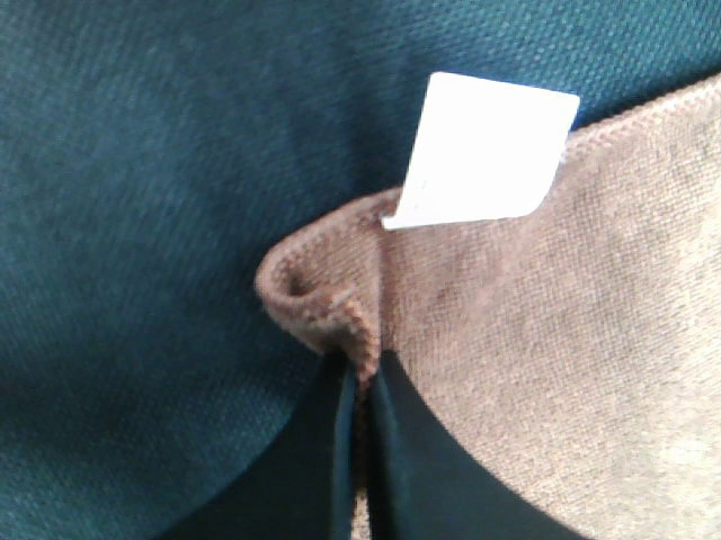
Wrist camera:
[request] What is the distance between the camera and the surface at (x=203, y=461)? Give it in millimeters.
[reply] Estimated at 122mm.
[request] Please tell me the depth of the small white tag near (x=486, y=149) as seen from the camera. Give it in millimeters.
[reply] Approximately 114mm.
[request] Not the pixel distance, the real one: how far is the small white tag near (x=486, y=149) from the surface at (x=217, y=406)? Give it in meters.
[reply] Approximately 0.079m.
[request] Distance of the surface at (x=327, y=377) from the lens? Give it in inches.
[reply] 4.0in.
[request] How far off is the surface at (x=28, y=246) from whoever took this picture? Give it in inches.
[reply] That's 4.2in.
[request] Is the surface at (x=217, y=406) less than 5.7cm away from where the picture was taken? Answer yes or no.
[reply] No.
